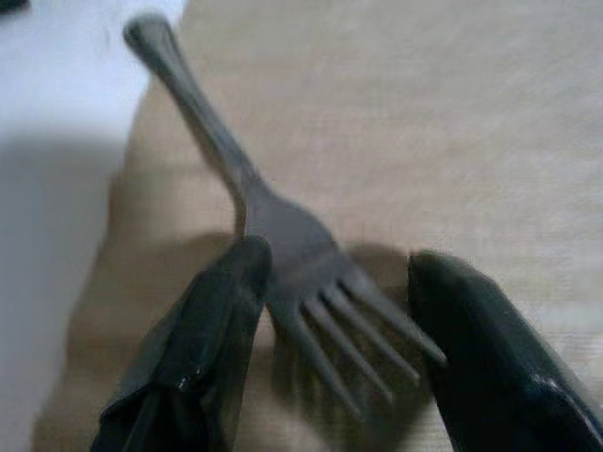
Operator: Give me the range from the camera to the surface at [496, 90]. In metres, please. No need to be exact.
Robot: 0.16m
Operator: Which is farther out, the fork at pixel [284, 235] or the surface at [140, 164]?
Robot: the surface at [140, 164]
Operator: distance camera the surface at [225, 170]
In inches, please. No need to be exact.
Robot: 5in
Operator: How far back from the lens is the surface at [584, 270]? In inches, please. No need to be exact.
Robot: 4in
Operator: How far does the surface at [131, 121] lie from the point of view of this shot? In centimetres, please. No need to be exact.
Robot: 15cm
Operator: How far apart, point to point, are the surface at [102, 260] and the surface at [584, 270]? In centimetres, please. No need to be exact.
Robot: 15cm
